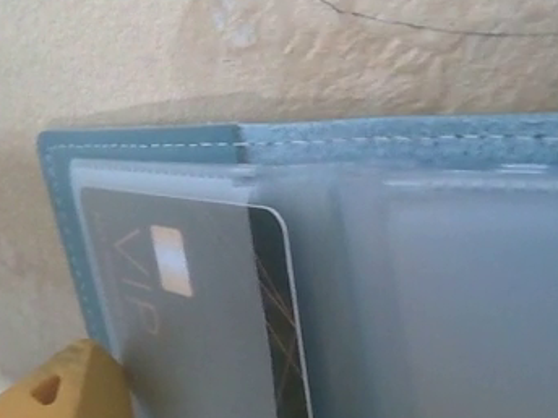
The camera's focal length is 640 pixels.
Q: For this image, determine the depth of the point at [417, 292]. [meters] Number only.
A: 0.076
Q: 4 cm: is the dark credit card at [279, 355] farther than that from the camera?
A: Yep.
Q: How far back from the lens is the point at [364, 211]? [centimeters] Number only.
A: 7.9
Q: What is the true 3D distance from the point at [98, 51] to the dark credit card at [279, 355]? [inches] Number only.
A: 2.3
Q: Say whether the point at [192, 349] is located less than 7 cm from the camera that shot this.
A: Nope.
